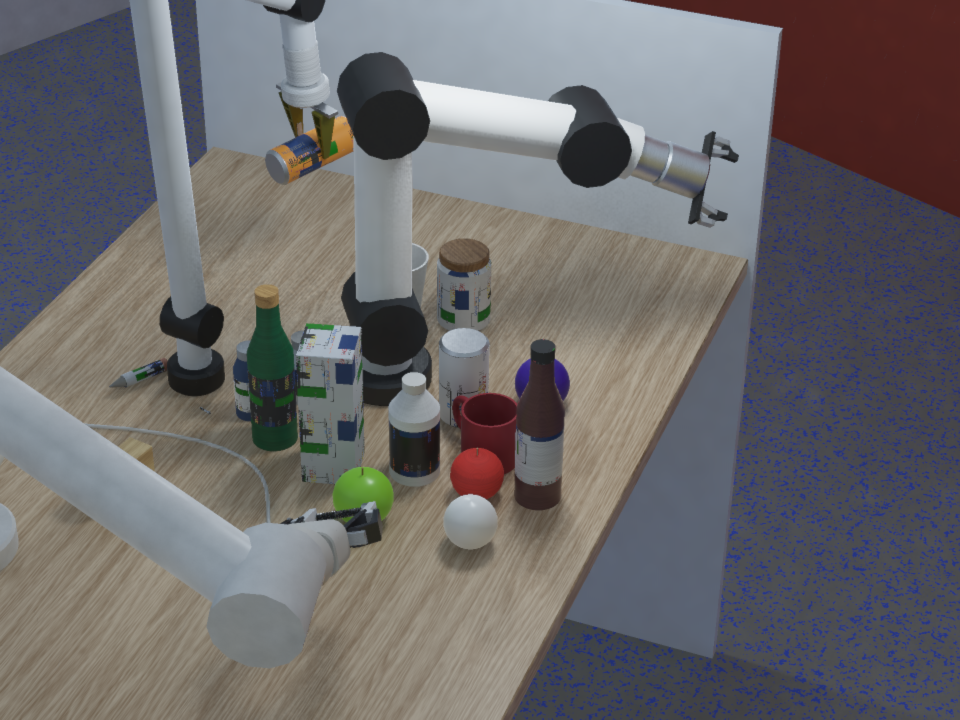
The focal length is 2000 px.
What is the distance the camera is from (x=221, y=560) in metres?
2.064

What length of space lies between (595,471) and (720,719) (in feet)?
3.069

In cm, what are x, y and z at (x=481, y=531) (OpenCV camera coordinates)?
(0.2, 20.8, 242.6)

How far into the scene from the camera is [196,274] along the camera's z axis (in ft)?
8.608

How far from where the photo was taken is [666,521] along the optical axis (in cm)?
335.9

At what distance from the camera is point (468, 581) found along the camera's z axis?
241.5 centimetres

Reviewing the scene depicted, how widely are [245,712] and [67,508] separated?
43.8cm

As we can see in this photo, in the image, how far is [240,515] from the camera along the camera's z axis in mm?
2512

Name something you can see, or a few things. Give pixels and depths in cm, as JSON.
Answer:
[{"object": "bottle", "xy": [414, 433], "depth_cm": 251.4}]

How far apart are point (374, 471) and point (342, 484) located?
4.4cm

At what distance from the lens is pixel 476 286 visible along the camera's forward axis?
2800mm

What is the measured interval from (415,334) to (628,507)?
83.9 cm

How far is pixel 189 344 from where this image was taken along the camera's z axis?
2.683 metres

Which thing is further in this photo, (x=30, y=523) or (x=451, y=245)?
(x=451, y=245)

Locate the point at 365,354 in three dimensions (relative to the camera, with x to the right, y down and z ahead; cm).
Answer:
(-15.2, -0.7, 265.6)

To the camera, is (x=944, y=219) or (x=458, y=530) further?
(x=944, y=219)

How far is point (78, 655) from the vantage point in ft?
7.554

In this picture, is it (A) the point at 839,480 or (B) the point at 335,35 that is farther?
(A) the point at 839,480
